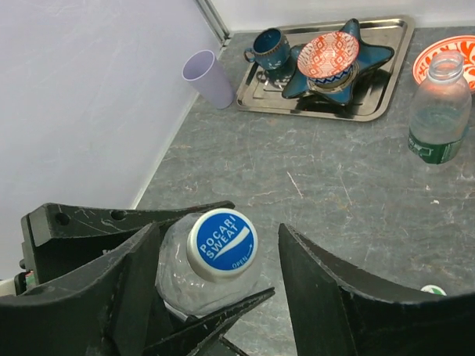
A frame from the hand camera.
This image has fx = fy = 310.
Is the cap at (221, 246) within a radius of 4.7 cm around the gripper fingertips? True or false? True.
